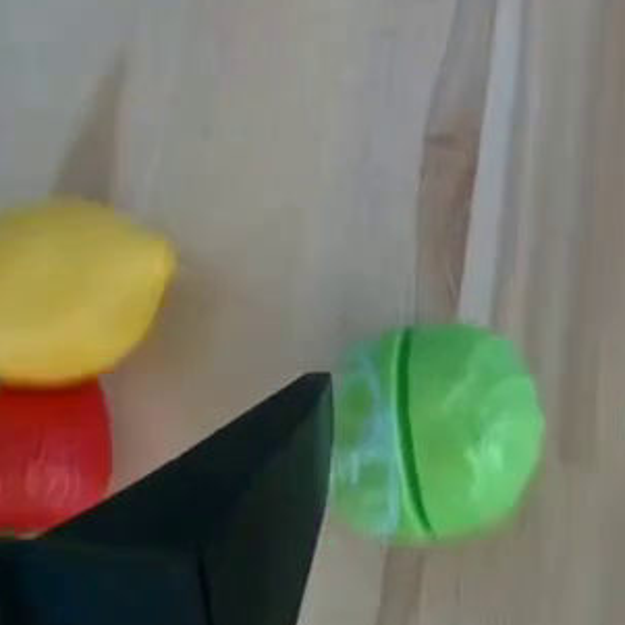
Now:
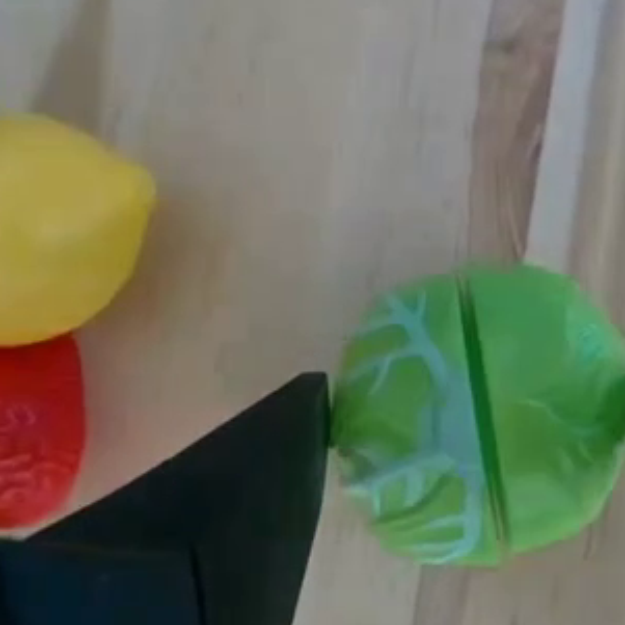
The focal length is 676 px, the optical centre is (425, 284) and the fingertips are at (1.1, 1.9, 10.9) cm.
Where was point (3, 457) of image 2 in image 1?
[47, 475]
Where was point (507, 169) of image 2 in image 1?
[444, 235]
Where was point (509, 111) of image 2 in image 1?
[444, 192]
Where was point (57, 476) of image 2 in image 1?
[89, 489]
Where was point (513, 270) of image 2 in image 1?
[449, 327]
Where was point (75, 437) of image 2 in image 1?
[102, 458]
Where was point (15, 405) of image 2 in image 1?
[56, 434]
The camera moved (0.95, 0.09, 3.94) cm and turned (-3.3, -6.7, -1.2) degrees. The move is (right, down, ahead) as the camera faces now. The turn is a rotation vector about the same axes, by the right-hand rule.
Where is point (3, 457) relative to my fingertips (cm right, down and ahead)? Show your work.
In image 1: (47, 475)
Lens distortion: small
Corrected for the turn = (47, 475) rotated by (3.3, 6.7, 1.2) degrees = (146, 418)
Disparity in x = 146 - 3 = 143 px
Pixels from centre = 146 - 425 = -279 px
Depth = (focal length * move right - pixels from centre * move ahead) / disparity = (676 * 0.95 - (-279) * 3.94) / 143 = (642.2 - (-1099.26)) / 143 = 1741.46 / 143 = 12.2 cm
Right of the camera = (x - centre x) * depth / focal length = (3 - 425) * 12.2 / 676 = -7.6 cm
Down from the camera = (y - centre y) * depth / focal length = (457 - 284) * 12.2 / 676 = 3.1 cm
Offset = (right, down, depth) - fingertips = (-7.6, 3.1, 12.2) - (1.1, 1.9, 10.9) = (-8.7, 1.2, 1.3) cm
Between the fingers? no
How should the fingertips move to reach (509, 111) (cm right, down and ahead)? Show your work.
In image 1: (444, 192)
Lens distortion: small
Corrected for the turn = (444, 192) rotated by (3.3, 6.7, 1.2) degrees = (527, 152)
Disparity in y = 152 - 111 = 41 px
Pixels from centre = 152 - 284 = -132 px
Depth = (focal length * move down - pixels from centre * move ahead) / disparity = (676 * 0.09 - (-132) * 3.94) / 41 = (60.84 - (-520.08)) / 41 = 580.92 / 41 = 14.2 cm
Right of the camera = (x - centre x) * depth / focal length = (509 - 425) * 14.2 / 676 = 1.8 cm
Down from the camera = (y - centre y) * depth / focal length = (111 - 284) * 14.2 / 676 = -3.6 cm
Offset = (right, down, depth) - fingertips = (1.8, -3.6, 14.2) - (1.1, 1.9, 10.9) = (0.7, -5.5, 3.3) cm
Between the fingers? no
